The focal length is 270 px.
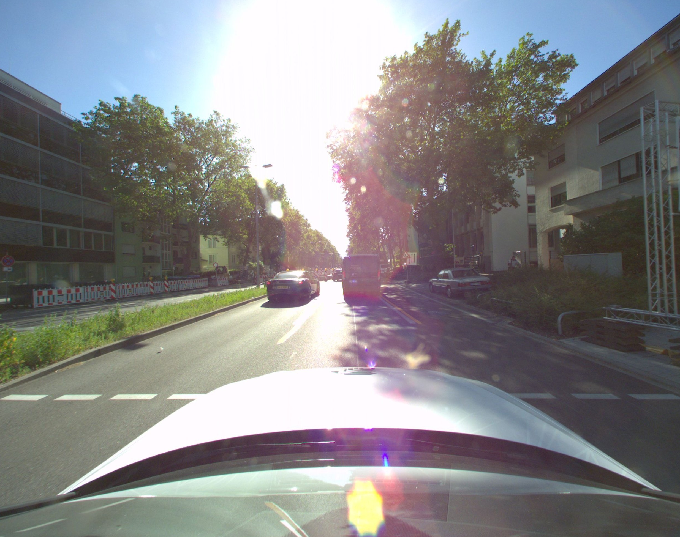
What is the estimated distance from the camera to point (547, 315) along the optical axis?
624 centimetres

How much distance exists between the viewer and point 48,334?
4.81 meters

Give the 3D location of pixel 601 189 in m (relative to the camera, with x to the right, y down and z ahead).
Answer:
(16.08, -4.79, 15.76)

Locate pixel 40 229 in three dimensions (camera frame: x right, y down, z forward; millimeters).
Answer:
(-26208, -3365, 24429)

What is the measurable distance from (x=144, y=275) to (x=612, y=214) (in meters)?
48.2

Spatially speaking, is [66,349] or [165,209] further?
[165,209]

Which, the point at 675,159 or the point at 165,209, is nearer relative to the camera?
the point at 675,159

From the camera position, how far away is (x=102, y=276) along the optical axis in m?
31.5

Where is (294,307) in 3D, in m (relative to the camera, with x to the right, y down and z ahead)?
(-1.77, 1.52, 10.66)

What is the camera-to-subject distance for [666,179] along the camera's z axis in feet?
13.1

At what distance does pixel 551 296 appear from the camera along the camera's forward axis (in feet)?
22.0

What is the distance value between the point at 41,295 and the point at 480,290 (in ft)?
73.2

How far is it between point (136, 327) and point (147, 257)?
3950cm

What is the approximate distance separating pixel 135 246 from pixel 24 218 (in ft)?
40.3

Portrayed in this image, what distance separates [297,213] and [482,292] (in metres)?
51.6

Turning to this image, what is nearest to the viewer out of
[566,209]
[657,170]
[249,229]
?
[657,170]

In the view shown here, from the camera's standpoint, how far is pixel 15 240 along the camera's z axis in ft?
74.4

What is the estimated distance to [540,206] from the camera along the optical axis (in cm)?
2255

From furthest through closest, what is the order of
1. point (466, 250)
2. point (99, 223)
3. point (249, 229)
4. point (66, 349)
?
point (249, 229) → point (466, 250) → point (99, 223) → point (66, 349)

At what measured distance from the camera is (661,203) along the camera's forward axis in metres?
3.92

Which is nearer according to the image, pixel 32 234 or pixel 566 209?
pixel 566 209

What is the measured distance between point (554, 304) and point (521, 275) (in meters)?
6.18

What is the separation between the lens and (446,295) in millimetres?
14060
